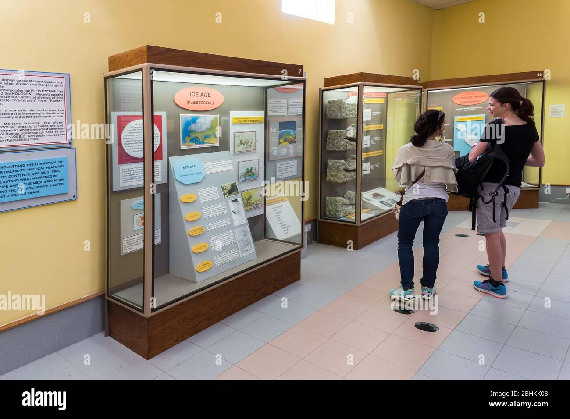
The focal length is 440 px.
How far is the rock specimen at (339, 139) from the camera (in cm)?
536.7
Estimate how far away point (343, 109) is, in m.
5.28
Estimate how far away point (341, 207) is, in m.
5.46
